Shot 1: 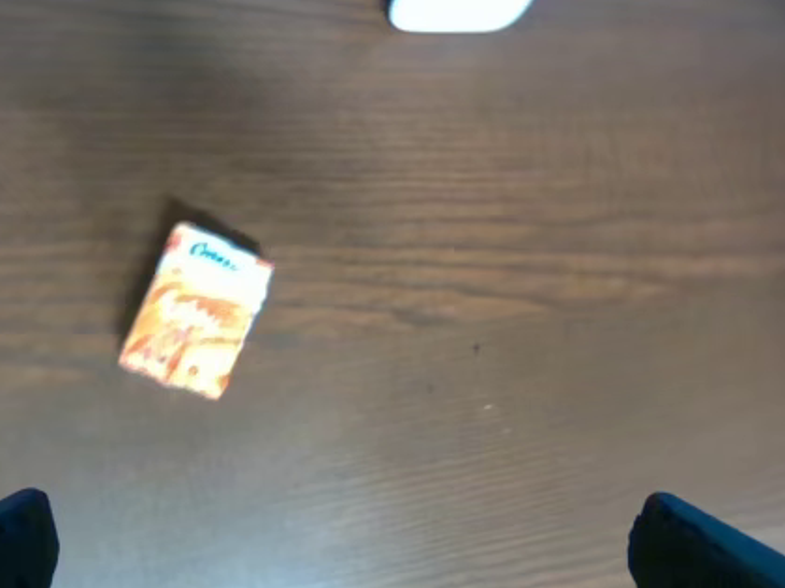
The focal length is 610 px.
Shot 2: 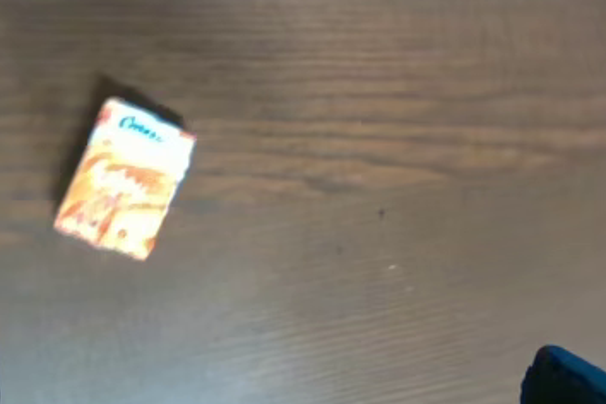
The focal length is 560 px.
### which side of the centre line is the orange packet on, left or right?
Left

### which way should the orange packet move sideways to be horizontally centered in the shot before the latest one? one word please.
Right

